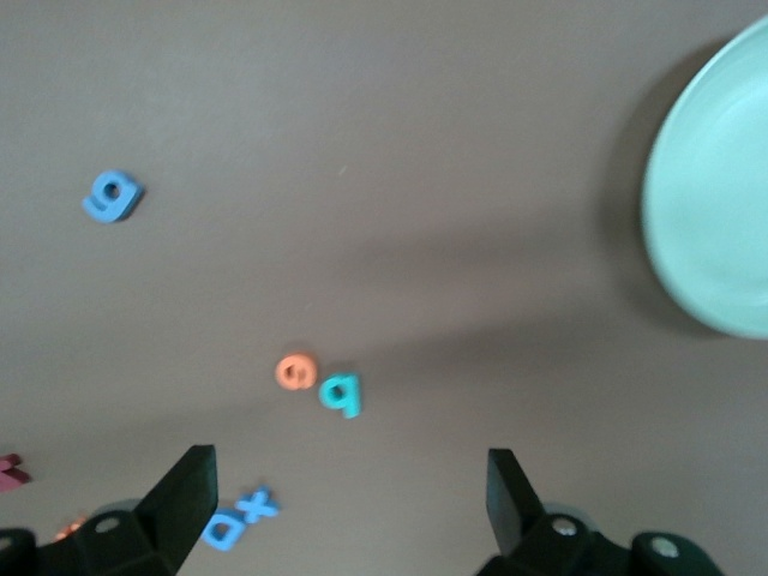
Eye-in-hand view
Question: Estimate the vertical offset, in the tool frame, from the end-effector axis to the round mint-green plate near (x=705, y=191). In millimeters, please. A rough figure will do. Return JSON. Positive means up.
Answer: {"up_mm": 107}

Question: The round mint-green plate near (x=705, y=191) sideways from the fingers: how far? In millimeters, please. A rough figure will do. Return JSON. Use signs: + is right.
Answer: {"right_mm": 214}

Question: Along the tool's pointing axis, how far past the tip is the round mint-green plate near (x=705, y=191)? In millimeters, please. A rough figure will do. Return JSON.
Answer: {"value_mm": 140}

